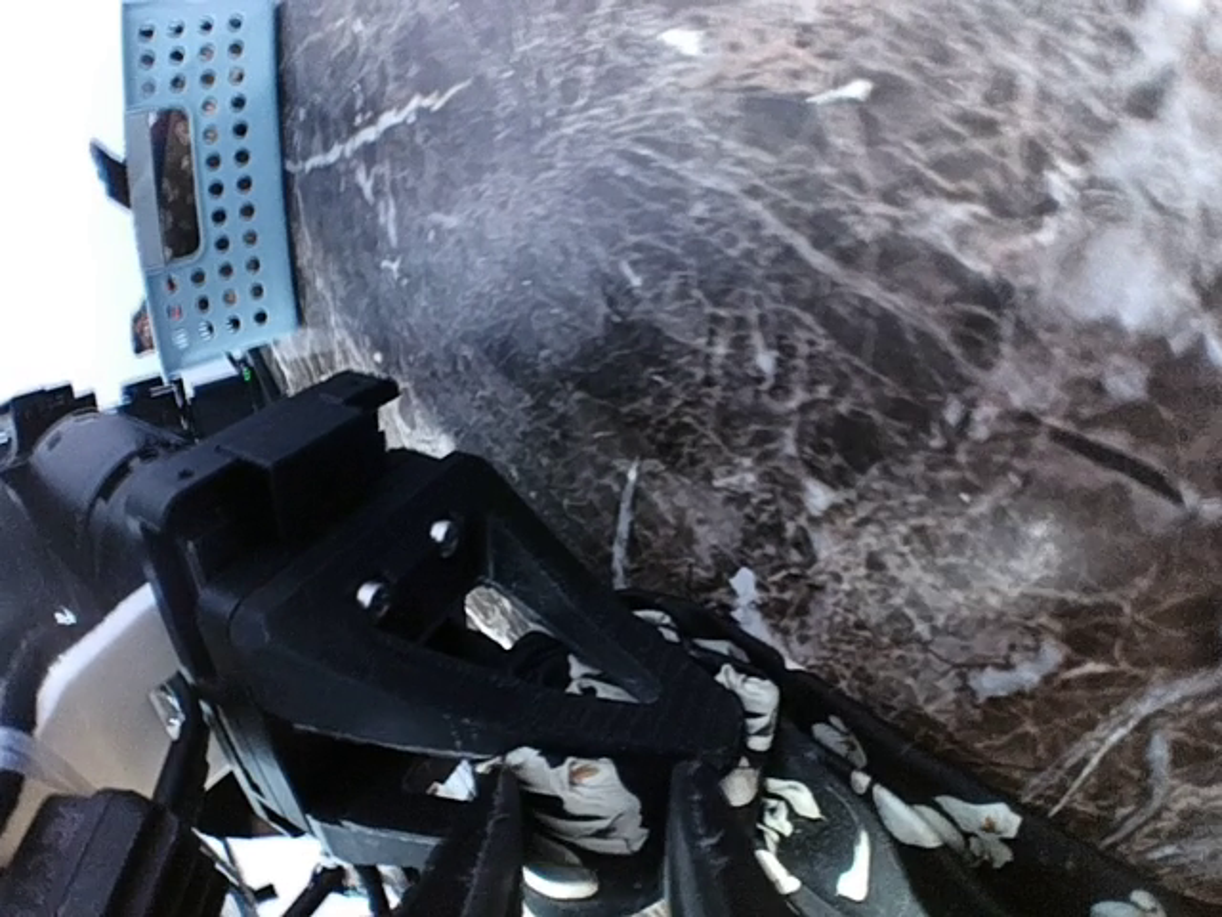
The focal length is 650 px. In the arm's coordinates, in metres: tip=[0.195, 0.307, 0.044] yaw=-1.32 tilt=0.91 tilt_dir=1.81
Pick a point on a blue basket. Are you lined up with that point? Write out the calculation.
Blue basket: at (205, 176)
Spot straight below the gripper: (754, 688)
Gap right in the picture ≈ -0.312 m
Gap up in the picture ≈ 0.105 m
Picture right, in the arm's axes = (cos(yaw), sin(yaw)) = (cos(-1.32), sin(-1.32)) = (0.248, -0.969)
Picture up, in the arm's axes = (-sin(yaw), cos(yaw)) = (0.969, 0.248)
Move = gap right * picture right + gap up * picture up = -0.312 * (0.248, -0.969) + 0.105 * (0.969, 0.248) = (0.024, 0.328) m
New position = tip + move = (0.195, 0.307) + (0.024, 0.328) = (0.219, 0.635) m
Length of the move = sqrt(0.024^2 + 0.328^2) = 0.329 m
Lined up (within 0.02 m)? 0.329 >= 0.02, so no
